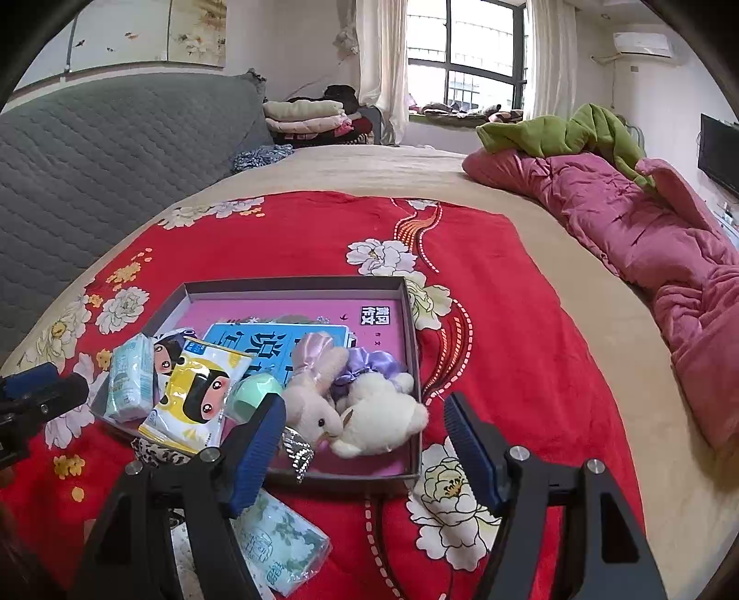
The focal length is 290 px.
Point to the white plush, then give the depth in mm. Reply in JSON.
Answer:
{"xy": [384, 411], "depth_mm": 167}

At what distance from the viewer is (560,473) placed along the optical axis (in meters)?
0.063

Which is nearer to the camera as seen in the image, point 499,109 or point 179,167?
point 179,167

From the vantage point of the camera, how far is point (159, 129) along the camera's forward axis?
0.600 metres

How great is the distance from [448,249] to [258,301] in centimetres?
29.1

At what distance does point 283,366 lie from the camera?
0.255m

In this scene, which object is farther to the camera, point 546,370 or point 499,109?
point 499,109

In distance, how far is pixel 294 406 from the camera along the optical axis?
0.147 meters

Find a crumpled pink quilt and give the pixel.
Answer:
[647, 240]

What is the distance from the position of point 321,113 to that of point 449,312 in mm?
1723

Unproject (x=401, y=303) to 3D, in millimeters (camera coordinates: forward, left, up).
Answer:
(323, -39, 22)

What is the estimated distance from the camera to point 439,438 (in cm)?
19.0

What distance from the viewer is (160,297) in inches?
13.42

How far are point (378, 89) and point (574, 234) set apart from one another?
2.245m

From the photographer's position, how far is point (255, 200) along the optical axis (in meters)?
0.589

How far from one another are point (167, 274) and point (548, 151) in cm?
106.1

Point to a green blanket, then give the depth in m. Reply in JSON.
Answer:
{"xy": [554, 129], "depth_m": 0.611}

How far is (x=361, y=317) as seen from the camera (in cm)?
30.9

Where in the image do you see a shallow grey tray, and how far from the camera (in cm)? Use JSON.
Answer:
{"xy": [296, 284], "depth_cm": 33.0}

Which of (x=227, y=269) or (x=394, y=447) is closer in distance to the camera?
(x=394, y=447)

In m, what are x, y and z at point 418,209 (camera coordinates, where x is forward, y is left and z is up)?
(0.532, -0.104, 0.228)

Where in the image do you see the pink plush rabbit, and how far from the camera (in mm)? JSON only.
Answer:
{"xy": [319, 406], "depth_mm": 158}

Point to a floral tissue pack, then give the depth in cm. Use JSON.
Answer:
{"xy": [282, 545], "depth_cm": 12.3}
